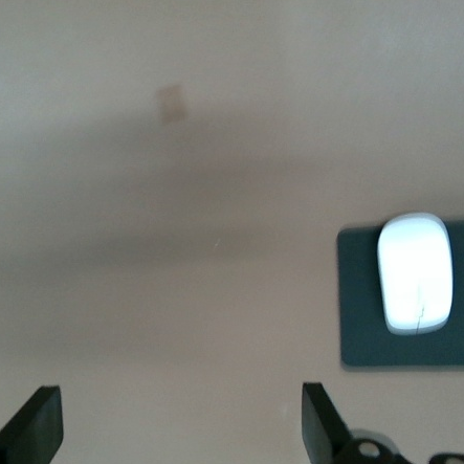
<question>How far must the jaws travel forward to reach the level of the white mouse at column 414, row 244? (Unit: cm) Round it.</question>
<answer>20</answer>
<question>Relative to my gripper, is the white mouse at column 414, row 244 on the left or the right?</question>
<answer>right</answer>
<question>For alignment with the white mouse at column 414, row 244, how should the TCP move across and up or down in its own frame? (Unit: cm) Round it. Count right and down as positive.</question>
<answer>(19, -4)</answer>
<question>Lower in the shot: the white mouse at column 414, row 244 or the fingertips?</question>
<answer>the fingertips</answer>
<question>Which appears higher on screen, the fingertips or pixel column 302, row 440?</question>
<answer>the fingertips</answer>
